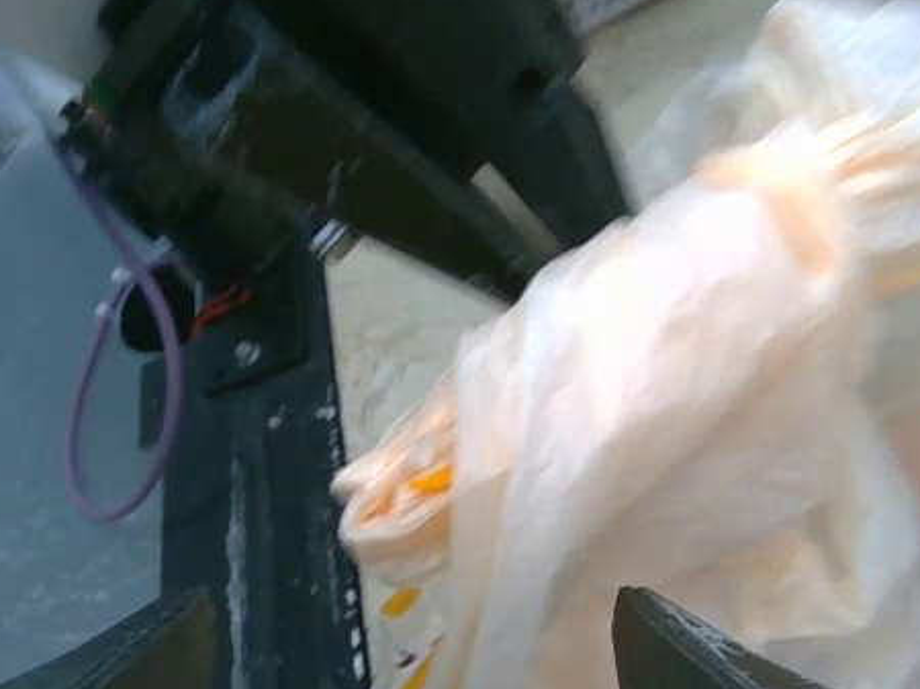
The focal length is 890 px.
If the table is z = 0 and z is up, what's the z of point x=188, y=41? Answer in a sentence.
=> Its height is 29cm.
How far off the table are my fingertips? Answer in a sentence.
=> The drop is 22cm.
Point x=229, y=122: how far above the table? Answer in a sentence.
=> Its height is 28cm.
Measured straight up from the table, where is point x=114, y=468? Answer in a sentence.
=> Its height is 0cm.
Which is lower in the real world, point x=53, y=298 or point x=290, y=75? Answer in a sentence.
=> Point x=53, y=298 is lower.
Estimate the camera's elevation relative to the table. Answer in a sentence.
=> It's 35cm up.
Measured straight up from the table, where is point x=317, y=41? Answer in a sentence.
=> It's 28cm up.
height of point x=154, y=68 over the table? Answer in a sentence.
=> It's 29cm up.
